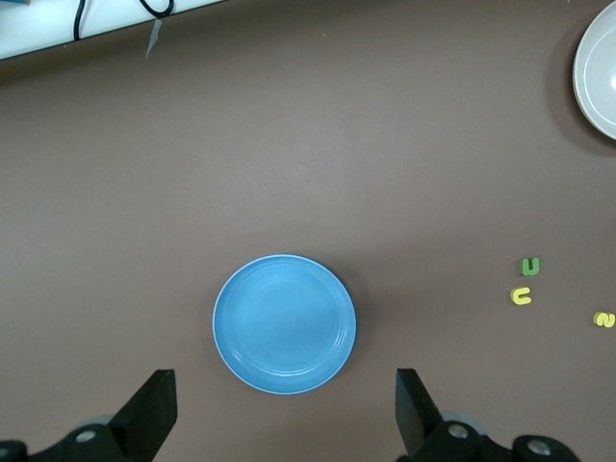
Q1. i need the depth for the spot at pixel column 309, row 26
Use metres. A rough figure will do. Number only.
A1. 0.50

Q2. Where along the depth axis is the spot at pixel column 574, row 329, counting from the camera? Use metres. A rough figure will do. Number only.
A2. 0.53

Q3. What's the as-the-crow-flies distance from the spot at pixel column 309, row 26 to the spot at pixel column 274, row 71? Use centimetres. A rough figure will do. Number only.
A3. 8

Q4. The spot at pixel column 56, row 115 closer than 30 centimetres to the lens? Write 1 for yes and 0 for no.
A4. 0

